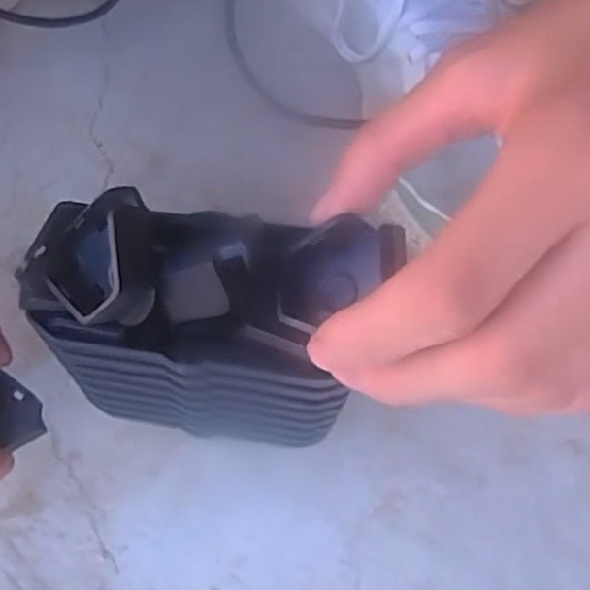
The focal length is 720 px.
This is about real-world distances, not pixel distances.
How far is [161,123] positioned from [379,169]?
23.3 cm

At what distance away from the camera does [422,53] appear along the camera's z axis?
34.4 cm

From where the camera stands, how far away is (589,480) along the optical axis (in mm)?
353

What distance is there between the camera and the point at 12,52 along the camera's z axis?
0.417 m

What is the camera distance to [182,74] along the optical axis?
418mm

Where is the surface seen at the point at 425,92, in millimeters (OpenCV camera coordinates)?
(34, -56, 201)

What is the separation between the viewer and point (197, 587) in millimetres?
322

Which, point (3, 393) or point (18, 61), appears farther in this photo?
point (18, 61)

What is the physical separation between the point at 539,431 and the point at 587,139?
0.744 ft

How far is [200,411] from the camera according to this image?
0.931 ft

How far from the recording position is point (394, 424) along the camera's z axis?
14.01 inches

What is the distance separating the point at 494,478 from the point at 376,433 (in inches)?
2.15

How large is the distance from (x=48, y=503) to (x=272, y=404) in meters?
0.139

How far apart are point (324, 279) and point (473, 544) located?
0.579 ft

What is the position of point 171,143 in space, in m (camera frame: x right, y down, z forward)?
(-0.073, -0.089, 0.401)

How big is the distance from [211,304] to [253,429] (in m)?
0.110

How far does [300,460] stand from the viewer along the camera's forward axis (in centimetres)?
34.3

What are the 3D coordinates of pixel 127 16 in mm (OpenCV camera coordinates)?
(-107, -177, 431)

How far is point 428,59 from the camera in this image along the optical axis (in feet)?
1.130
